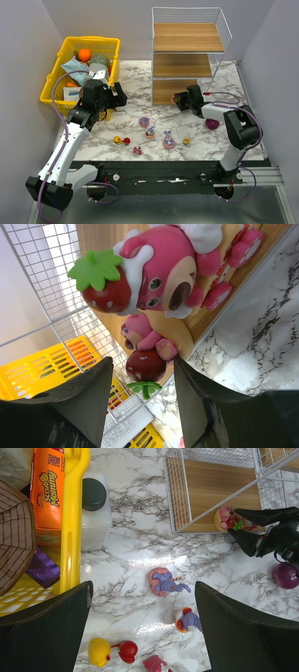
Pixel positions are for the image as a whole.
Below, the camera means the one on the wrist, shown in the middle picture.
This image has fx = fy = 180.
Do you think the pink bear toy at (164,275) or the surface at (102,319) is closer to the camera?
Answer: The pink bear toy at (164,275)
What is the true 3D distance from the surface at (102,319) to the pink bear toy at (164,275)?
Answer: 24.2 cm
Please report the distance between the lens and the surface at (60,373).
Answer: 46.5 cm
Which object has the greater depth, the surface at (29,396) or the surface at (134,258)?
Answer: The surface at (29,396)
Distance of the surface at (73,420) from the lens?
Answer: 7.3 cm
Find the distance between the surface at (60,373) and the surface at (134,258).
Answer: 47.4 cm
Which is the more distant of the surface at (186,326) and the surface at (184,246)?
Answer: The surface at (186,326)
